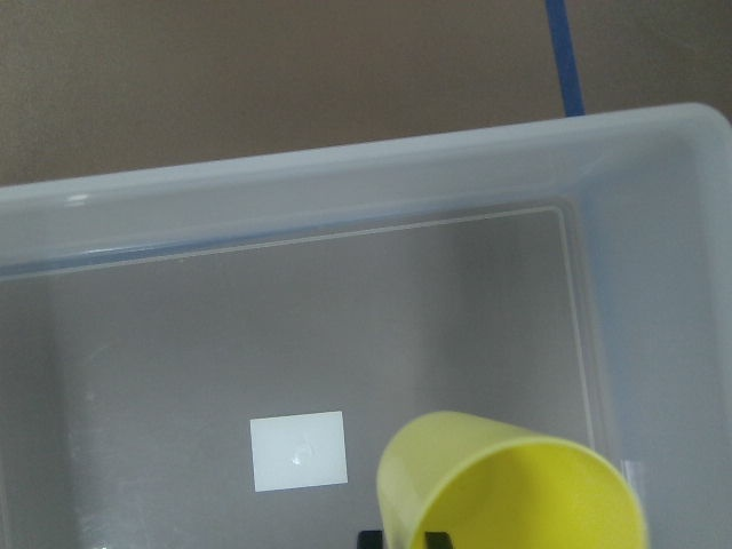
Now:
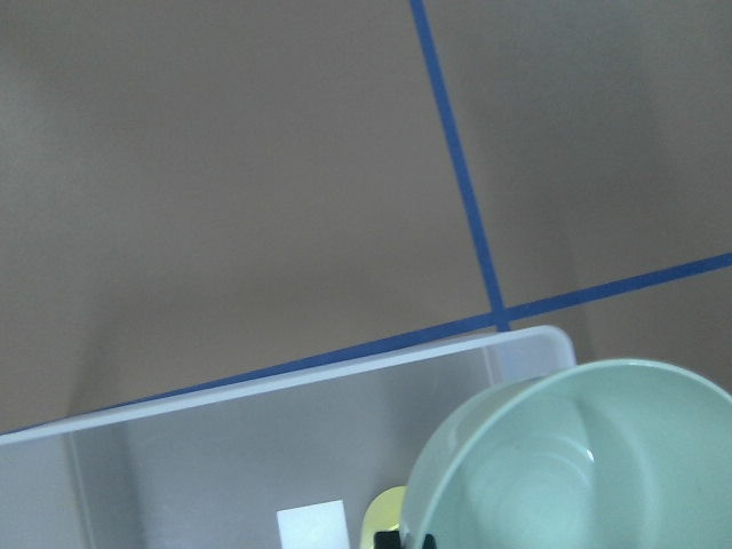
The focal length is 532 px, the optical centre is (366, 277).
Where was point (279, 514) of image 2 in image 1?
[254, 423]
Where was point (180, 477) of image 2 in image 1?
[120, 361]
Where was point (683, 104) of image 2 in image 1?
out of view
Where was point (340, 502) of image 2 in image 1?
[339, 414]
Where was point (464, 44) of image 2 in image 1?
out of view
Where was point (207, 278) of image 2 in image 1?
[175, 91]
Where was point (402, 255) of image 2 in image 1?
[447, 79]
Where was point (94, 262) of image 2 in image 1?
[24, 60]
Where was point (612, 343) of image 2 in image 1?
out of view
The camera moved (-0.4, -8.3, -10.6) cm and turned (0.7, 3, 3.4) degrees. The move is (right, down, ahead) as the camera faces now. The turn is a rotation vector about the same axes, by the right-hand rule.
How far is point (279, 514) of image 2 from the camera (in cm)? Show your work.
Match in image 1: (254, 423)
Lens distortion: small
Corrected for the turn = (254, 423) rotated by (-0.7, -3, -3.4) degrees = (233, 439)
Parallax in y = 439 - 514 = -75 px
Pixels from centre = 439 - 277 = 162 px
Depth = (focal length × move down - pixels from centre × move ahead) / parallax = (532 × (-8.3) - 162 × (-10.6)) / (-75) = (-4415.6 - (-1717.2)) / (-75) = -2698.4 / (-75) = 36.0 cm
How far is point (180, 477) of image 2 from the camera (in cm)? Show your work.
Match in image 1: (120, 361)
Lens distortion: small
Corrected for the turn = (120, 361) rotated by (-0.7, -3, -3.4) degrees = (91, 386)
Parallax in y = 386 - 477 = -91 px
Pixels from centre = 386 - 277 = 109 px
Depth = (focal length × move down - pixels from centre × move ahead) / parallax = (532 × (-8.3) - 109 × (-10.6)) / (-91) = (-4415.6 - (-1155.4)) / (-91) = -3260.2 / (-91) = 35.8 cm
